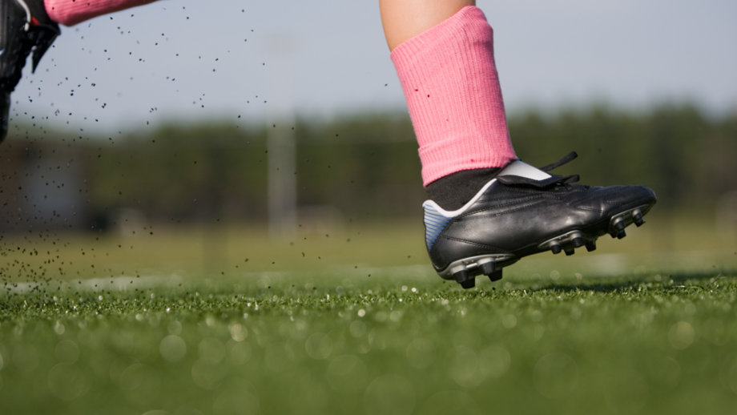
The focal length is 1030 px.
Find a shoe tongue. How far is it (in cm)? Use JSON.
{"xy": [523, 171], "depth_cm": 113.5}
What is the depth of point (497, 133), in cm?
113.6
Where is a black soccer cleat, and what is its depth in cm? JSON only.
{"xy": [527, 219], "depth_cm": 109.4}
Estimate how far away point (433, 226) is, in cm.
113.7
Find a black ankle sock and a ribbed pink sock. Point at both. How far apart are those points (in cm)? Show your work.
Black ankle sock: at (459, 187), depth ≈ 112.5 cm
Ribbed pink sock: at (454, 96), depth ≈ 113.0 cm
Difference across the image ≈ 10.0 cm
Depth difference = 113.0 - 112.5 = 0.5 cm
Distance = sqrt(difference across the image^2 + depth difference^2) = sqrt(10.0^2 + 0.5^2) = 10.0 cm
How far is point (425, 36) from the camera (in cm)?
113.9
